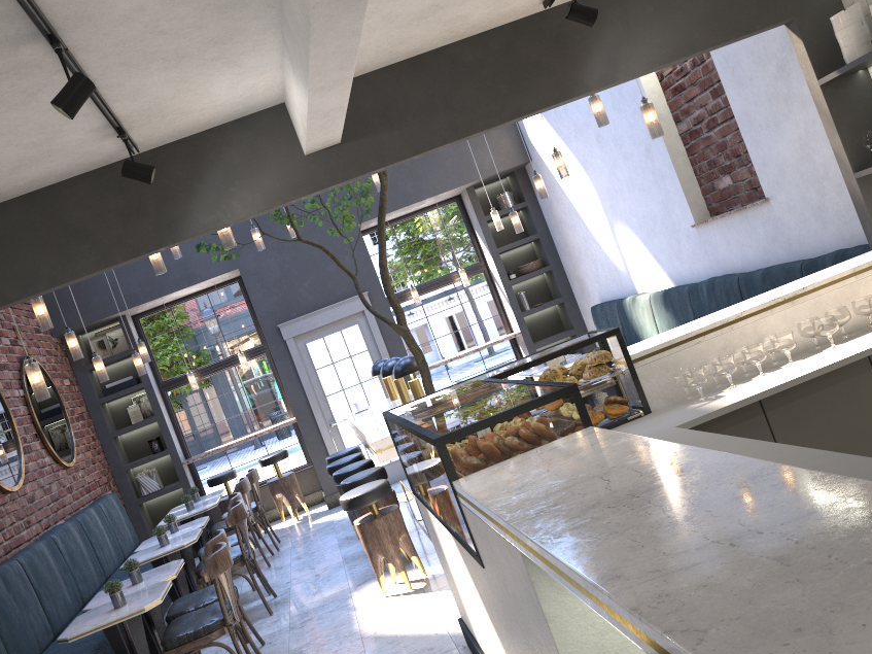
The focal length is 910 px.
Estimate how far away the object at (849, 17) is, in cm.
481.9
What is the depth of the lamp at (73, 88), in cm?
303.4
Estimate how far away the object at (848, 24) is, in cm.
482.0
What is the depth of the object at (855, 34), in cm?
482.3
